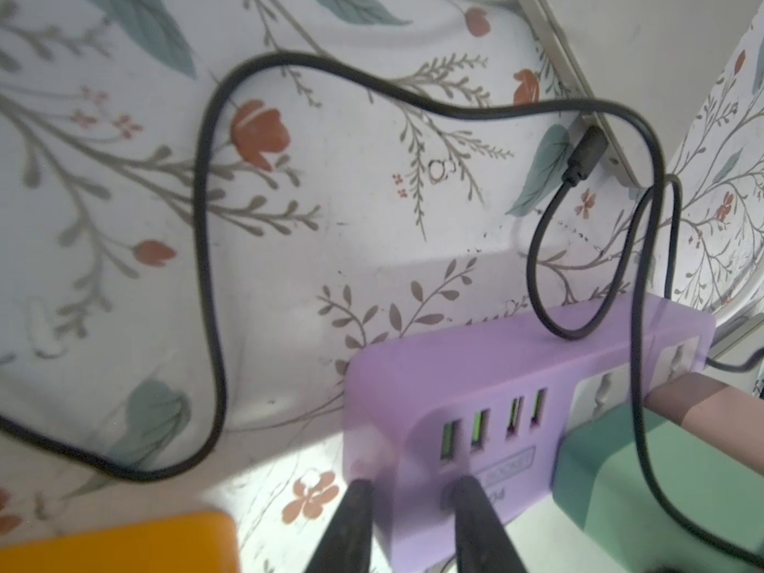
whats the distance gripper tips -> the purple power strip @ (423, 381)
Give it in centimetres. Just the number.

3.0

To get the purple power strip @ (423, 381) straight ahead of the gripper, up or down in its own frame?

up

